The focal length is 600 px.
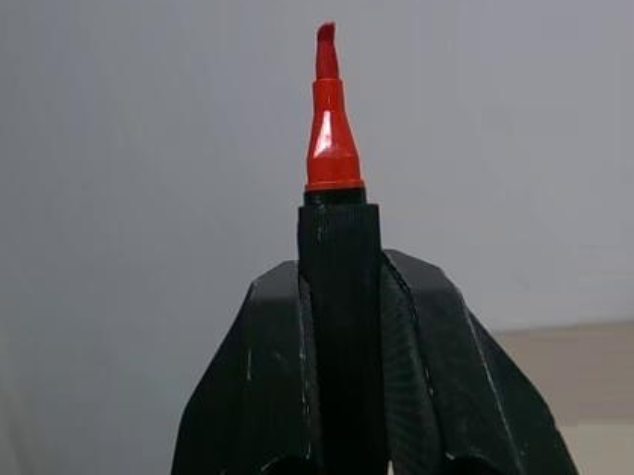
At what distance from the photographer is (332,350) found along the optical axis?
8.9 centimetres

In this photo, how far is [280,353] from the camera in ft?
0.230

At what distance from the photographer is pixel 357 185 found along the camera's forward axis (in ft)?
0.311

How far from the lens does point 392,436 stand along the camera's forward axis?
81mm

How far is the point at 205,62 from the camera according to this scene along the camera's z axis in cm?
77.0

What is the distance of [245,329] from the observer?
0.075 meters

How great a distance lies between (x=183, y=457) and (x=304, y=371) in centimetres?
1.6

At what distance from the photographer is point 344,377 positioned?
3.53 inches

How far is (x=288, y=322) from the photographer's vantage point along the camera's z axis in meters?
0.075

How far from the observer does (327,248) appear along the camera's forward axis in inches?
3.56

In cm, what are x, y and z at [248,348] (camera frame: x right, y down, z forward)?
(-0.8, 1.3, 7.2)

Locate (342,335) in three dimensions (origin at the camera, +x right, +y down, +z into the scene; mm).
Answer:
(4, 14, 89)

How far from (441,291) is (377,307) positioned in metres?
0.012

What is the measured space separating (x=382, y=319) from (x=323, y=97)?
0.038 meters

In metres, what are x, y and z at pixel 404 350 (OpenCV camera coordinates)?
(0.011, 0.014, 0.075)
